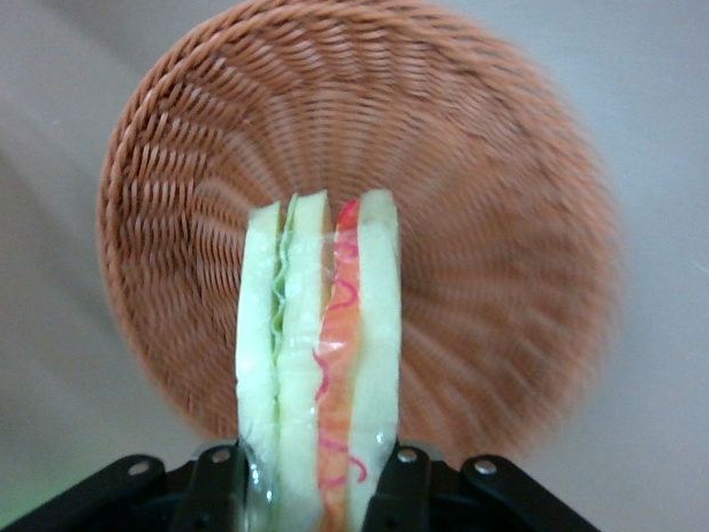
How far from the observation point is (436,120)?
25.0 cm

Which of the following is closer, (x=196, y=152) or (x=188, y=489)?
(x=188, y=489)

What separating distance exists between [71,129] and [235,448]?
299mm

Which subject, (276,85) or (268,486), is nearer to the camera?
(268,486)

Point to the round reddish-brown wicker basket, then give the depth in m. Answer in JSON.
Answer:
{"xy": [472, 222], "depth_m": 0.263}

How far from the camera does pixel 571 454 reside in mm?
295

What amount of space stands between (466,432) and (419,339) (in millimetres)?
65

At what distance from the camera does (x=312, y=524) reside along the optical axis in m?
0.111

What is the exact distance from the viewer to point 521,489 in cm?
9.9

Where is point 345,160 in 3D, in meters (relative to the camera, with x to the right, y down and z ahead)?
(-0.005, -0.063, 0.270)

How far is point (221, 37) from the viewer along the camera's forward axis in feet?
0.739

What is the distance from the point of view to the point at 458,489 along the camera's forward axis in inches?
4.21

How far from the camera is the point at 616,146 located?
9.42 inches

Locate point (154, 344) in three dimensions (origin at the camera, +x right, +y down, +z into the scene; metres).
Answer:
(-0.135, 0.053, 0.301)

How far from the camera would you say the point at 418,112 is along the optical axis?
251mm

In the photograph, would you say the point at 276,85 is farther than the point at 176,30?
No

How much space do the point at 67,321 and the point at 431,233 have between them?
312mm

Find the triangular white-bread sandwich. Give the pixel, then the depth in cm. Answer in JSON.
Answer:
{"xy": [320, 350], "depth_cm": 12.2}

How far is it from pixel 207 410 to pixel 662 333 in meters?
0.295
